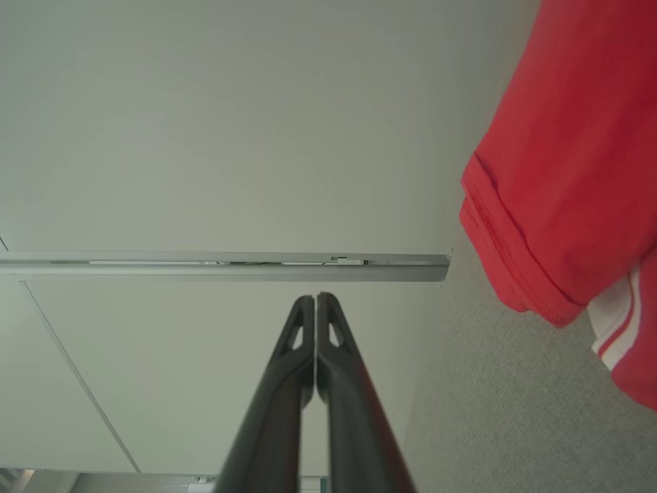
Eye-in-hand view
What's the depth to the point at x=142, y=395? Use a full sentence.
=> The distance from the camera to the point at x=142, y=395 comes out to 100.2 cm.
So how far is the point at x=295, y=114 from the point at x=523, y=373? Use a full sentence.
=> The real-world distance between the point at x=295, y=114 and the point at x=523, y=373 is approximately 52.5 cm.
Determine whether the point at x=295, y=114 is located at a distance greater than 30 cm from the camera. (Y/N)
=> Y
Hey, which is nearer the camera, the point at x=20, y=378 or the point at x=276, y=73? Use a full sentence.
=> Measured from the camera, the closer of the point at x=20, y=378 and the point at x=276, y=73 is the point at x=276, y=73.
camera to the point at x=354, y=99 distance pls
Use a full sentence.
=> The depth of the point at x=354, y=99 is 59.8 cm.
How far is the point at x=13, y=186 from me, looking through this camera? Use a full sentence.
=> The z-distance from the camera to the point at x=13, y=186 is 65.4 cm.
